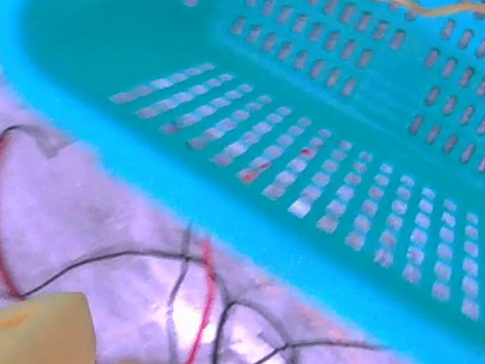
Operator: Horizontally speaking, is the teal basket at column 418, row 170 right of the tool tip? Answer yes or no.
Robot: Yes.
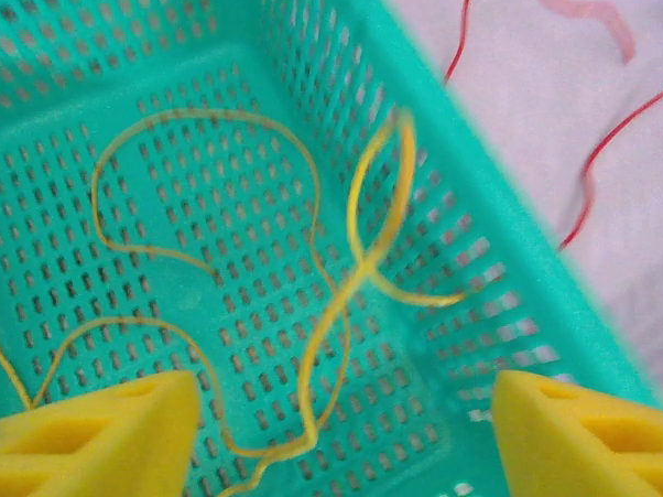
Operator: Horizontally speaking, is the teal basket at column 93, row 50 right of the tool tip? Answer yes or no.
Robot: No.
